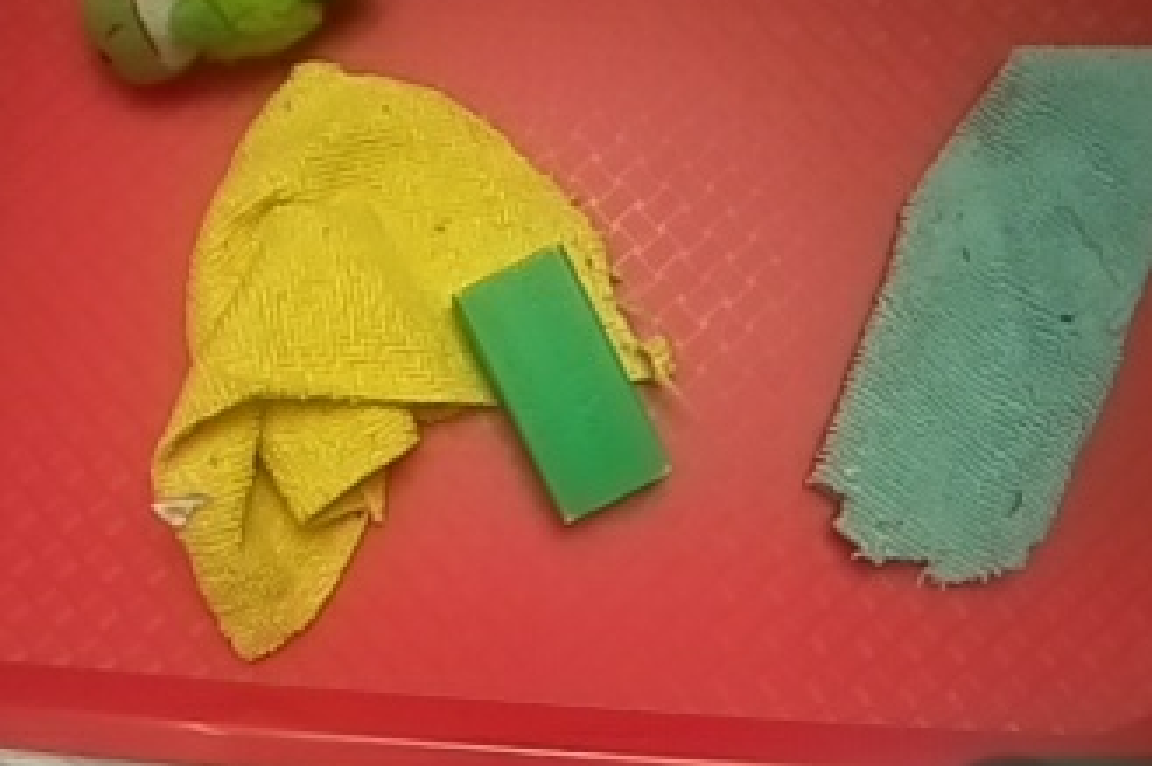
**In the real world, how wide is the green block?**
Close to 29 mm.

**The length of the green block is what?**
Estimated 60 mm.

**Estimate the distance from the camera to the green block.**
The depth is 271 mm.

